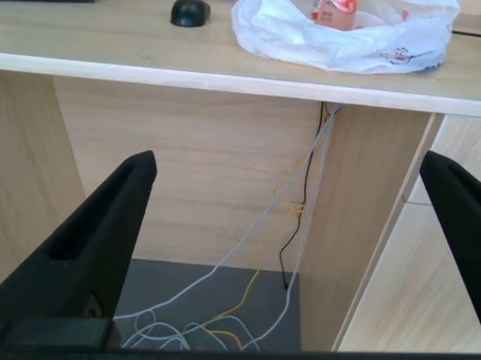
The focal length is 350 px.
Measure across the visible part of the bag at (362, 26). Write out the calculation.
Actual span ≈ 29.3 cm
Edges: (233, 26), (451, 26)
Apparent span = 451 - 233 = 218 px
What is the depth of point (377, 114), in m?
0.575
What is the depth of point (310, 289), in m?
0.998
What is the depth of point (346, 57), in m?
0.372
